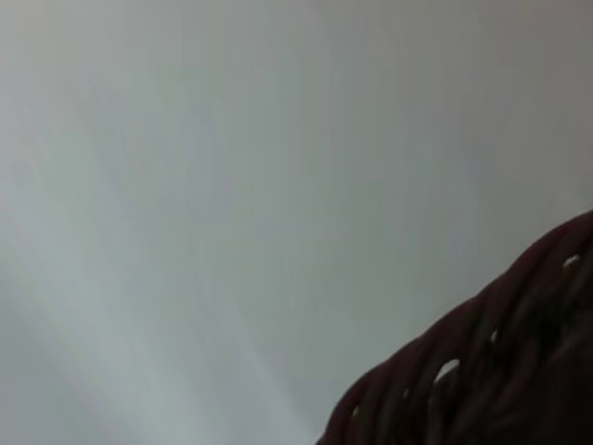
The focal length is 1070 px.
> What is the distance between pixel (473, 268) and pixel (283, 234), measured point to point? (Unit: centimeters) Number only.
4.6
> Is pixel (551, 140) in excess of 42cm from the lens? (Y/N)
N.
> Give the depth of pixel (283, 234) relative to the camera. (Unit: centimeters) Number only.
26.2
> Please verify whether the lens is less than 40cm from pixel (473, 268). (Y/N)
Y.
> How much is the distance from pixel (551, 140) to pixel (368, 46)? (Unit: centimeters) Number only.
5.0
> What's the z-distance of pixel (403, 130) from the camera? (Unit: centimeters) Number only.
26.6
